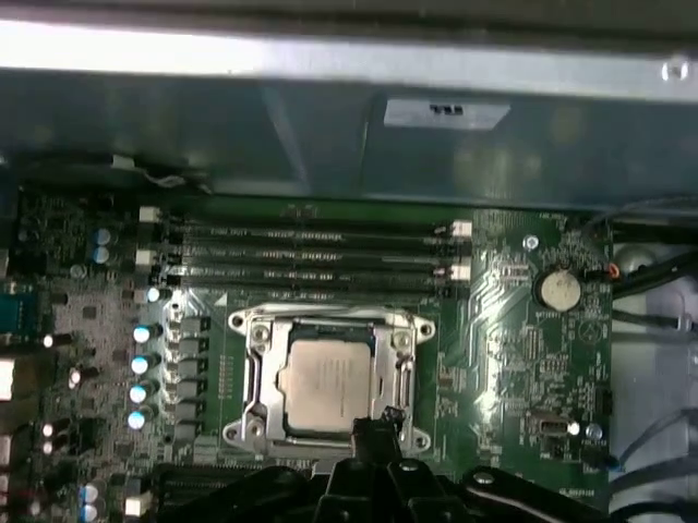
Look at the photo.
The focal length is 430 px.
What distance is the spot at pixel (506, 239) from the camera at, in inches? 8.8 inches
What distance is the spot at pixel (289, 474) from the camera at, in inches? 4.2 inches
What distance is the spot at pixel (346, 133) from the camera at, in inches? 5.1 inches
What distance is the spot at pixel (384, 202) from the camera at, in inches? 8.7 inches
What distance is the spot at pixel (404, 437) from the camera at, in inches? 8.4 inches
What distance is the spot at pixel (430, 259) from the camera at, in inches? 8.6 inches
